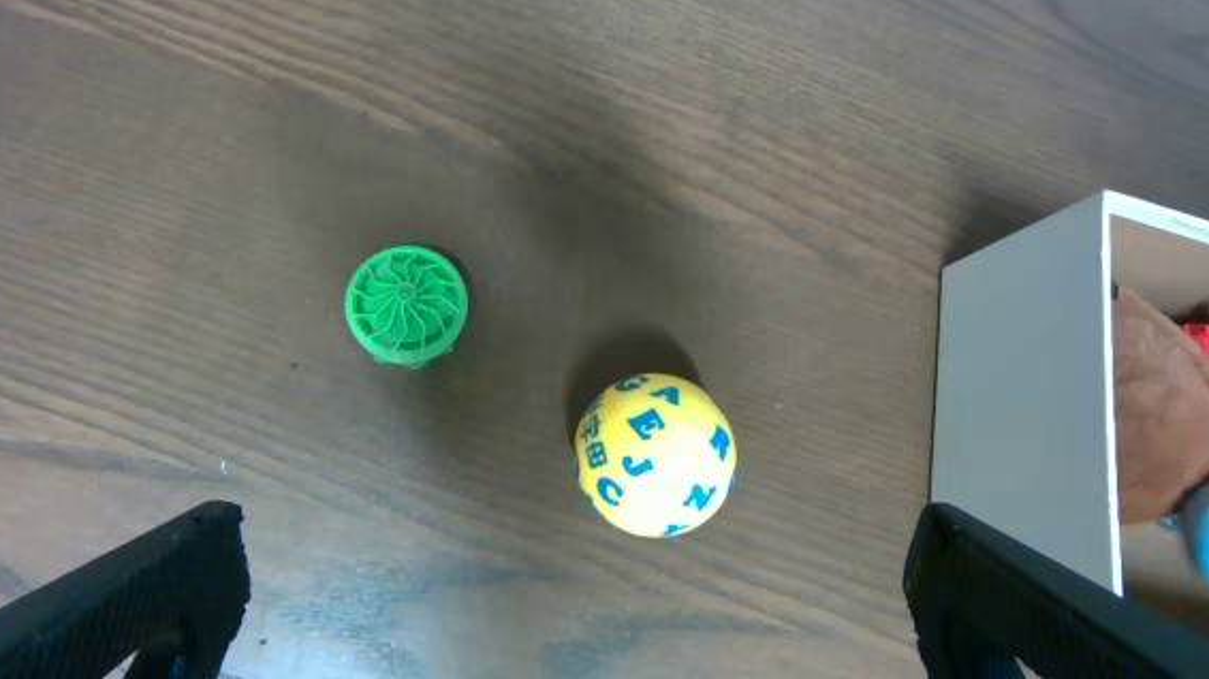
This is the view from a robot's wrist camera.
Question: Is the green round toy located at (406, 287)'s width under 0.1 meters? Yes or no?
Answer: yes

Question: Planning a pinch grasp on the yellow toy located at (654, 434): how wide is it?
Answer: 0.062 meters

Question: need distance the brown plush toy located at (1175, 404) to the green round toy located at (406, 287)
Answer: 0.321 meters

